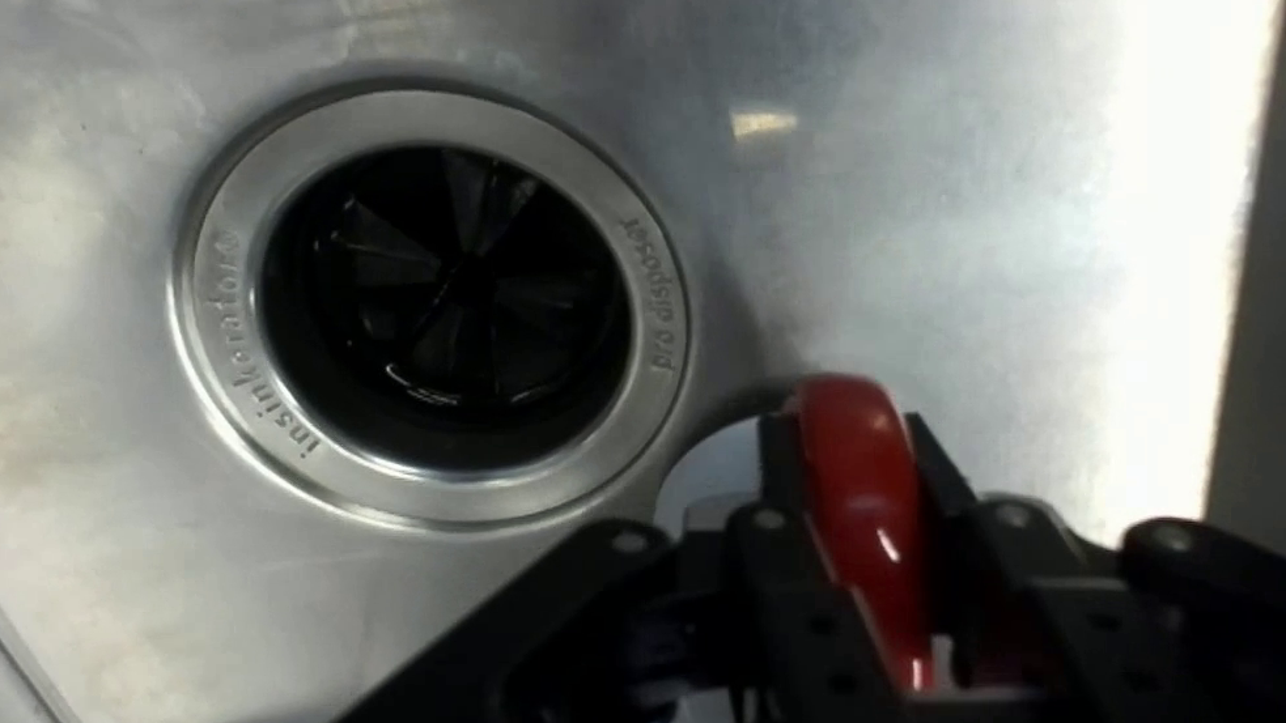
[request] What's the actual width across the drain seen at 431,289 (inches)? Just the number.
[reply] 4.6
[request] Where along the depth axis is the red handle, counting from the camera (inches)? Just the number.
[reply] 5.5
